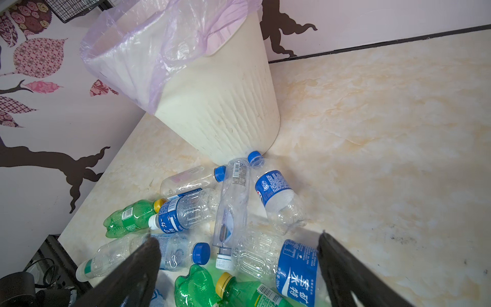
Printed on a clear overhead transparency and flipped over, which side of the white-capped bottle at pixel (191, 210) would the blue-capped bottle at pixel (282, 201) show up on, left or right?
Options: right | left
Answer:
left
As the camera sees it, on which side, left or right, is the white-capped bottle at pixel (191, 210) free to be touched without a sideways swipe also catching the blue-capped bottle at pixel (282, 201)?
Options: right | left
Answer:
left
